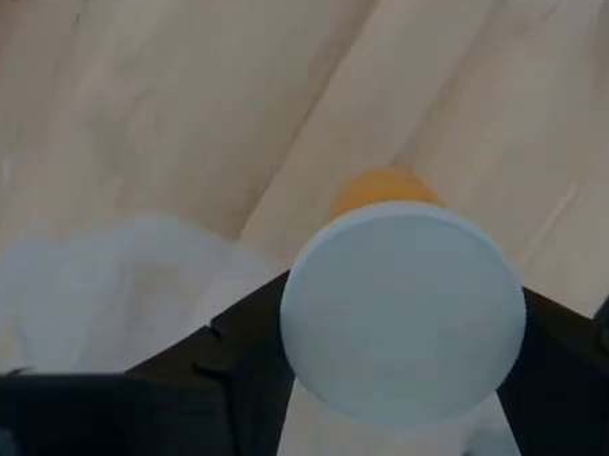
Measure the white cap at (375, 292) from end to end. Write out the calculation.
Real size: about 4.5 cm
Endpoints: (307, 244), (500, 382)
Size in the image = sqrt((500 - 307)^2 + (382 - 244)^2) = 237 px
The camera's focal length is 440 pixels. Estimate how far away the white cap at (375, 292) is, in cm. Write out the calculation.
Distance = focal length * real size / size in the image = 440 * 4.5 / 237 = 8.4 cm
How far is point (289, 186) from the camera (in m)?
0.22
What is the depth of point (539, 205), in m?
0.24
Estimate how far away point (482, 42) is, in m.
0.22
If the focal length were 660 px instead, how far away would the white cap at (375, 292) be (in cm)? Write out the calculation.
Distance = focal length * real size / size in the image = 660 * 4.5 / 237 = 12.5 cm
